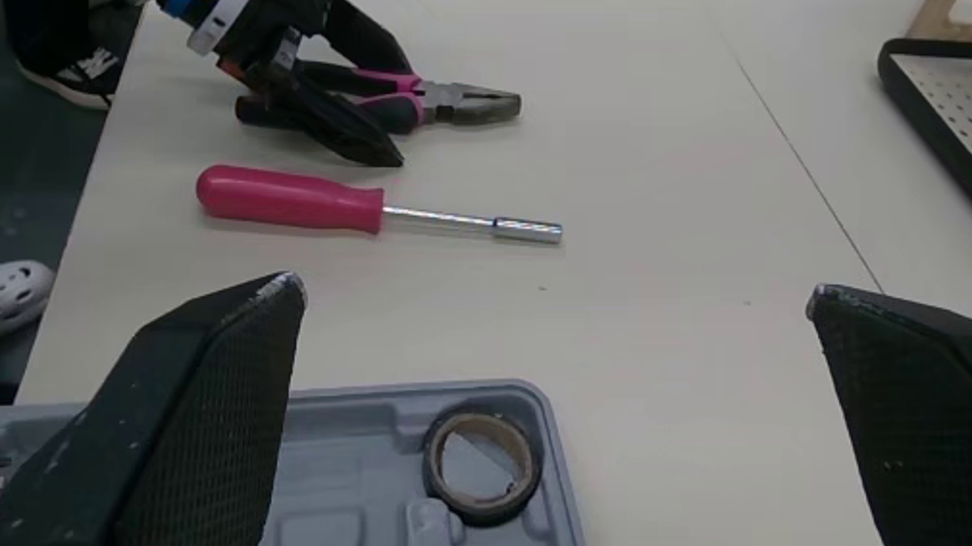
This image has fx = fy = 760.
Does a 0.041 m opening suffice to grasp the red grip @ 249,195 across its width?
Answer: Yes.
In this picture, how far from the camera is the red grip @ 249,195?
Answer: 0.345 m.
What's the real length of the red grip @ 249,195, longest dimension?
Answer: 0.084 m.
